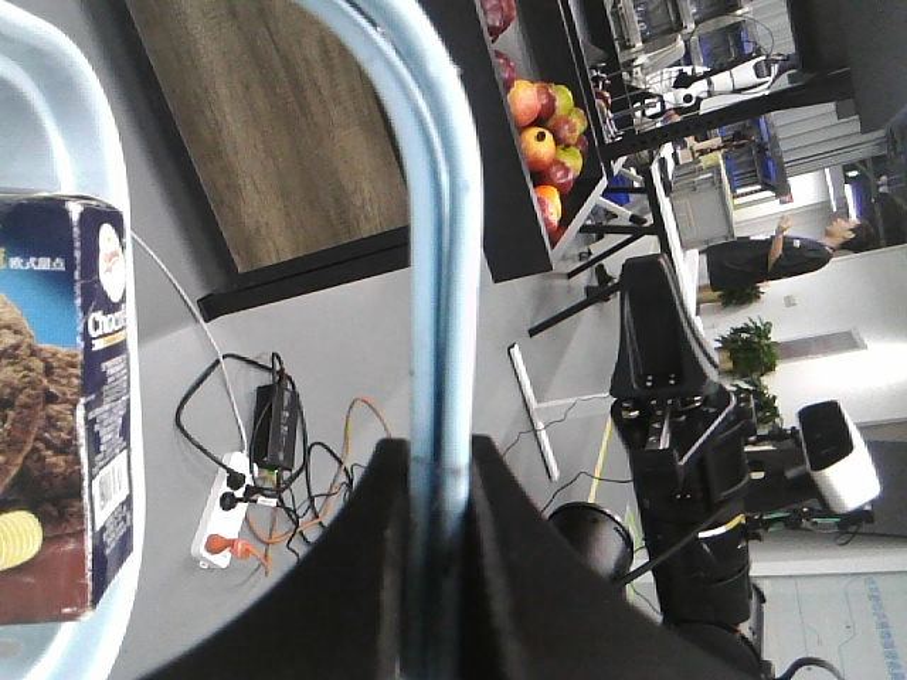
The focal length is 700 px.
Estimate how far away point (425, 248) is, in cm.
9.7
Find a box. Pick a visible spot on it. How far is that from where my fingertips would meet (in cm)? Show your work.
Where the fingertips would meet: at (437, 484), depth ≈ 12.0 cm
Box: at (64, 325), depth ≈ 19.6 cm
Ahead = object depth − fingertip depth = 19.6 − 12.0 = 7.6 cm
Right of the fingertips ≈ -10.4 cm
Down from the fingertips ≈ -2.6 cm
Straight-line distance = √(ahead² + right² + down²) = √(7.6² + (-10.4)² + (-2.6)²) = 13.1 cm
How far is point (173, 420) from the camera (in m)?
1.297
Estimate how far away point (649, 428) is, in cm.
38.0
